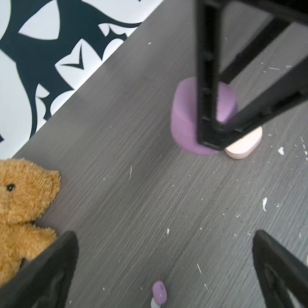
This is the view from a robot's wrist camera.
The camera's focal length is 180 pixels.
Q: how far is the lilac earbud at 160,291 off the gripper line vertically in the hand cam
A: Down: 16.6 cm
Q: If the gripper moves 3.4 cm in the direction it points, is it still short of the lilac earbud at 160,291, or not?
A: Yep
